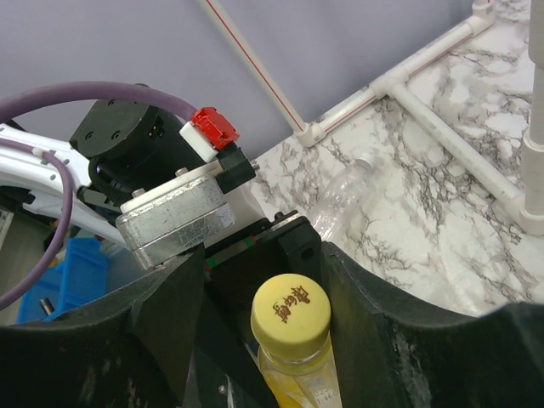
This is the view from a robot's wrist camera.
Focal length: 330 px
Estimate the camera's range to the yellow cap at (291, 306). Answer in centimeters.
12.0cm or so.

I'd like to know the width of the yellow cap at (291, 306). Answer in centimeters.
2.8cm wide.

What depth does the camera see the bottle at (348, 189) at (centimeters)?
Somewhere near 52.9cm.

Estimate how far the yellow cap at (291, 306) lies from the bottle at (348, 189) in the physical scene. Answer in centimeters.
Best guess: 42.9cm.

